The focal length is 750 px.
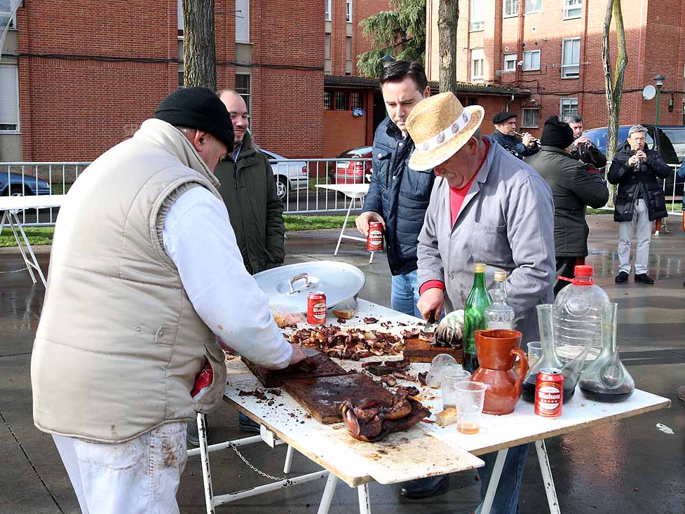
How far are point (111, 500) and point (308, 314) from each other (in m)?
1.52

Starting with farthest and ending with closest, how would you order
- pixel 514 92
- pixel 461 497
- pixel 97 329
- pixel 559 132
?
pixel 514 92 → pixel 559 132 → pixel 461 497 → pixel 97 329

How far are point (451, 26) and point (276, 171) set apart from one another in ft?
22.0

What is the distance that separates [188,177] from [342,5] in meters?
45.6

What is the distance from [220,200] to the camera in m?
2.34

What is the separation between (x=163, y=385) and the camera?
230 centimetres

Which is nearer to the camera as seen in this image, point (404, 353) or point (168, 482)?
point (168, 482)

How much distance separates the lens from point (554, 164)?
6887 mm

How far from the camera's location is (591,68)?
36948 mm

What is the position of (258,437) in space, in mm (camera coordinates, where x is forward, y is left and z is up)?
(3249, 366, -787)

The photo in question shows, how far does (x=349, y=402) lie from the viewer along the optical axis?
7.70 feet

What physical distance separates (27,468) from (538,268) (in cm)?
312

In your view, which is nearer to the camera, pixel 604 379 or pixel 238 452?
pixel 604 379

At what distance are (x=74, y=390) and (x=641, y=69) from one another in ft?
122

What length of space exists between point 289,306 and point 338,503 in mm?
1103

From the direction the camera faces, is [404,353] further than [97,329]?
Yes

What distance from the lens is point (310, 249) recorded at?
12460 millimetres

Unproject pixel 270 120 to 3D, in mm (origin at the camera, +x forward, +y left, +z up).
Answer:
(27094, 2603, 4950)

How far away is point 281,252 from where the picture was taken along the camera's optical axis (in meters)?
4.88

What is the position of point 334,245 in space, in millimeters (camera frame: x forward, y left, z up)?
(13084, 148, 209)

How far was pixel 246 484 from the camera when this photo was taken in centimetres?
420

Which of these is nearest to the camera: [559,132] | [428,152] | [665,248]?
[428,152]

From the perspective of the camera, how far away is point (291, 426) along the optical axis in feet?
7.78
